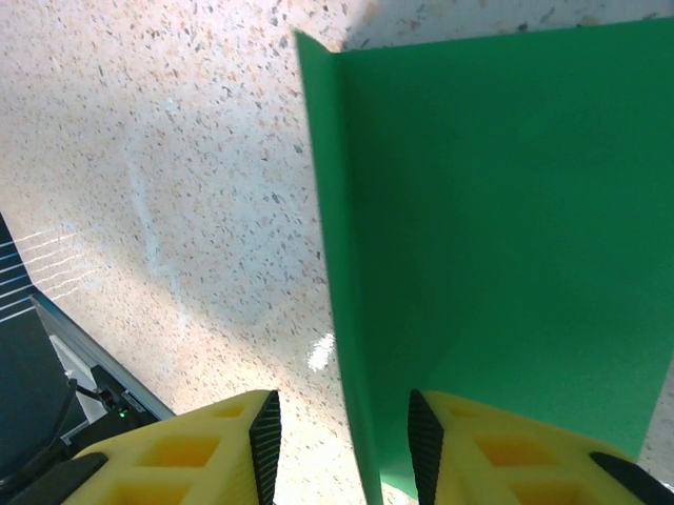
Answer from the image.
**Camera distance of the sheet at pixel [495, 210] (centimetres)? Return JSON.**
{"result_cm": 11.2}

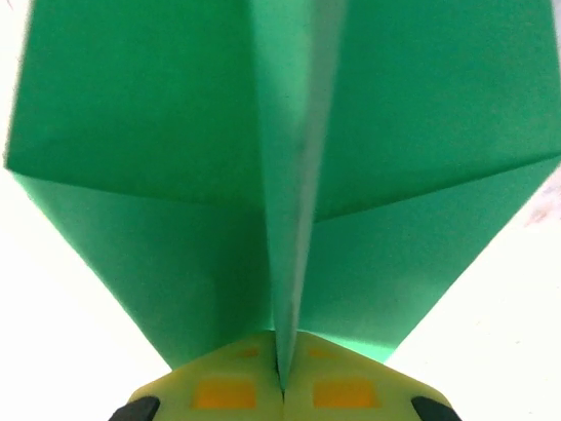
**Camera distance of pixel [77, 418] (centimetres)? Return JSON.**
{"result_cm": 18.3}

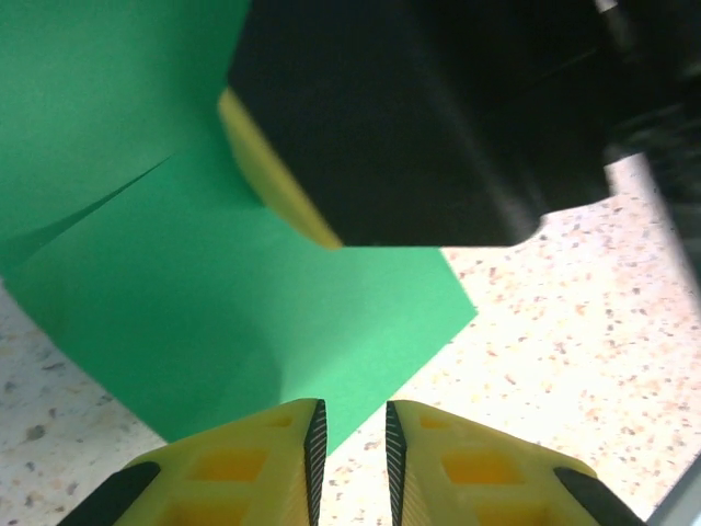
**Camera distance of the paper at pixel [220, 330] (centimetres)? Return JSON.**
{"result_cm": 11.0}

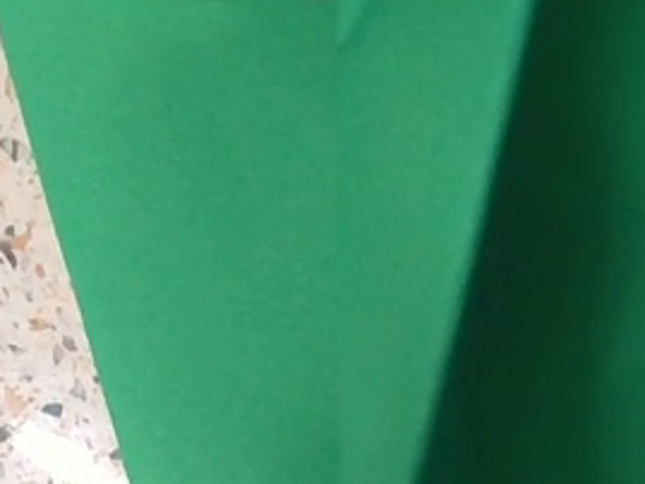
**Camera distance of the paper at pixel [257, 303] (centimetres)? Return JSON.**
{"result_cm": 10.2}

